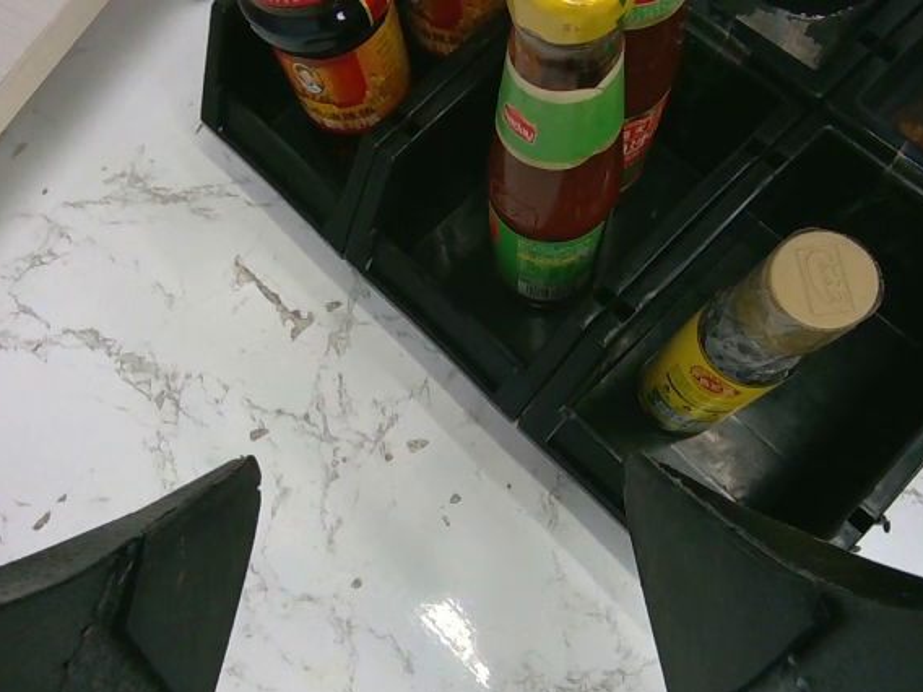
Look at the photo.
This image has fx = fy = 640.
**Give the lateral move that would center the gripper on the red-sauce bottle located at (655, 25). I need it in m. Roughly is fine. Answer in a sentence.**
Seen from the wrist camera, the red-sauce bottle located at (655, 25) is offset from the fingertips by 0.08 m to the right.

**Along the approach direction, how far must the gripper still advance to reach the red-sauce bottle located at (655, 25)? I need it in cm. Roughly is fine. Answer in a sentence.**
The fingertips would draw even with the red-sauce bottle located at (655, 25) after a forward move of 16 cm.

